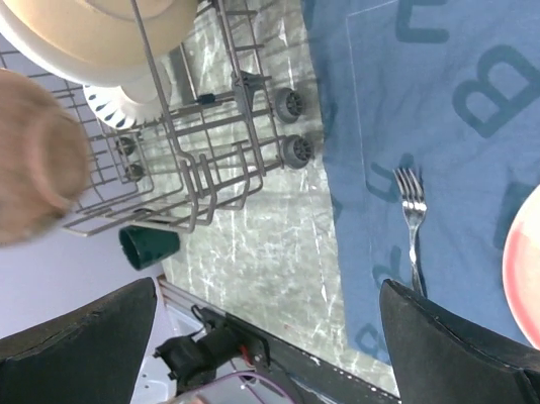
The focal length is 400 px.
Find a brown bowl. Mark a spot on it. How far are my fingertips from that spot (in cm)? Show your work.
Where the fingertips would meet: at (265, 289), depth ≈ 14.9 cm
Brown bowl: at (16, 146), depth ≈ 24.0 cm
Ahead = object depth − fingertip depth = 24.0 − 14.9 = 9.1 cm
Right of the fingertips ≈ -15.5 cm
Down from the fingertips ≈ -7.6 cm
Straight-line distance = √(ahead² + right² + down²) = √(9.1² + (-15.5)² + (-7.6)²) = 19.5 cm
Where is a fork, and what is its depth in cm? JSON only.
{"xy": [415, 207], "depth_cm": 35.5}
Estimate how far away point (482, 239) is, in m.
0.32
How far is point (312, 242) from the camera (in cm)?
48.7
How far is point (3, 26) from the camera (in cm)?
31.8
